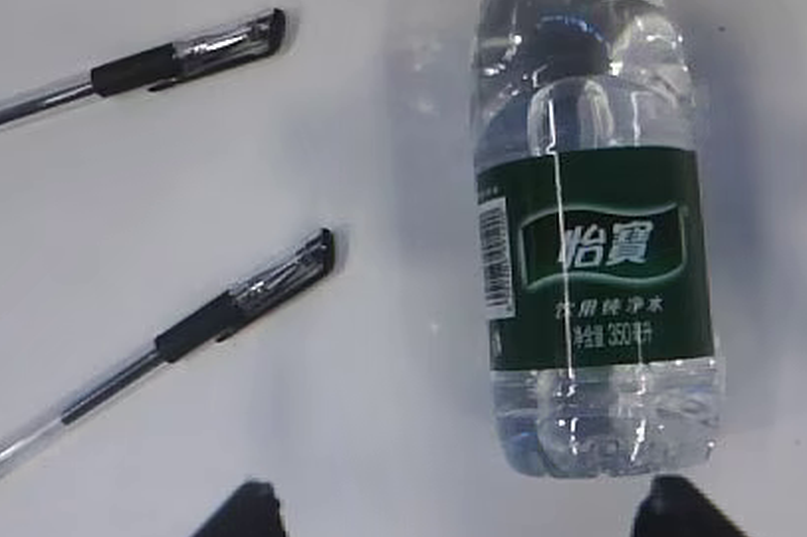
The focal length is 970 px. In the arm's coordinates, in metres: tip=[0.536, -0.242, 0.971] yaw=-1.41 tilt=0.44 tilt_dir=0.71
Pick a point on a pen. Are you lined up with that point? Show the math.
Pen: pixel (252, 38)
Spot straight below the gripper: (560, 383)
Error right in the image ≈ -0.106 m
Error up in the image ≈ 0.100 m
Image right, in the arm's axes = (cos(yaw), sin(yaw)) = (cos(-1.41), sin(-1.41)) = (0.160, -0.987)
Image up, in the arm's axes = (-sin(yaw), cos(yaw)) = (0.987, 0.160)
Move = error right × image right + error up × image up = -0.106 × (0.160, -0.987) + 0.100 × (0.987, 0.160) = (0.082, 0.121) m
Target = tip + move = (0.536, -0.242) + (0.082, 0.121) = (0.618, -0.121) m
Distance to move = √(0.082² + 0.121²) = 0.146 m
Lined up (within 0.02 m)? 0.146 ≥ 0.02, so no
